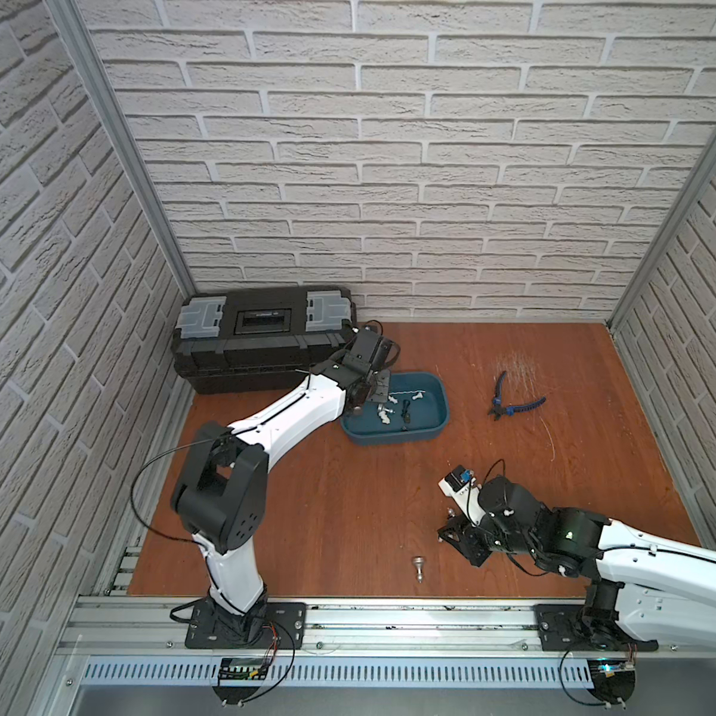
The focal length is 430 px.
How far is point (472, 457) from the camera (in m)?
0.968
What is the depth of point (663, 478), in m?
0.938
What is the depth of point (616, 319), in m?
1.234
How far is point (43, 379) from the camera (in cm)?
68.5
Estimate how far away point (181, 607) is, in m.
0.725
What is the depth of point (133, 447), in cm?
94.6
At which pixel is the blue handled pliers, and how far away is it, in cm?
(497, 410), 103.2 cm
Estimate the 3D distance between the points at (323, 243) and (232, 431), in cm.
68.6
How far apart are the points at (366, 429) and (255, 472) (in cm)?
54.4
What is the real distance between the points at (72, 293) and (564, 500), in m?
1.016
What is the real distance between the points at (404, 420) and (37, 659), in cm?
76.2
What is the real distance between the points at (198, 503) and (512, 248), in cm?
91.5
